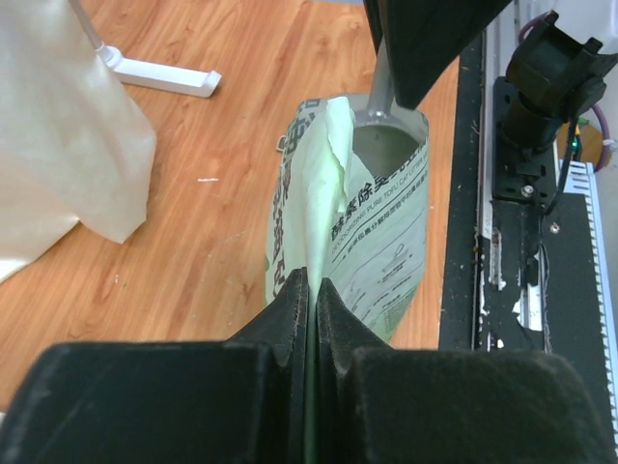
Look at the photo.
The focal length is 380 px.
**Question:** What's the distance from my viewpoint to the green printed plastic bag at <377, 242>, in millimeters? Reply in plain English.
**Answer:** The estimated depth of the green printed plastic bag at <377, 242> from the camera is 204 millimeters.

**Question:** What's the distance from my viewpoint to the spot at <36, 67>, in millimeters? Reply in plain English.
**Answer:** The estimated depth of the spot at <36, 67> from the camera is 272 millimeters.

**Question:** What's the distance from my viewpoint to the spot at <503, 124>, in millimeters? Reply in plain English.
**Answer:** The estimated depth of the spot at <503, 124> from the camera is 466 millimeters.

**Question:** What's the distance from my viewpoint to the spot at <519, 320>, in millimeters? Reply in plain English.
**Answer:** The estimated depth of the spot at <519, 320> from the camera is 379 millimeters.

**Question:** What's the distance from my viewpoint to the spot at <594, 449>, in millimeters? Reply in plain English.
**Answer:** The estimated depth of the spot at <594, 449> from the camera is 29 millimeters.

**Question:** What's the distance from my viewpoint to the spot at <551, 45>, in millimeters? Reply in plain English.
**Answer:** The estimated depth of the spot at <551, 45> from the camera is 352 millimeters.

